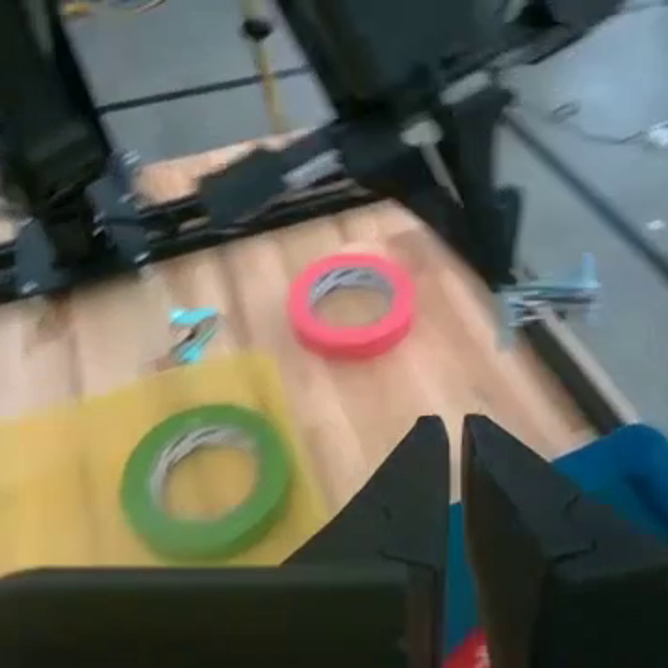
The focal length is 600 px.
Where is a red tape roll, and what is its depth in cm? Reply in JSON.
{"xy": [349, 269], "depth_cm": 59.9}
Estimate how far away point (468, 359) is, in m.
0.552
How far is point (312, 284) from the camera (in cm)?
58.1
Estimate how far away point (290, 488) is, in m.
0.456
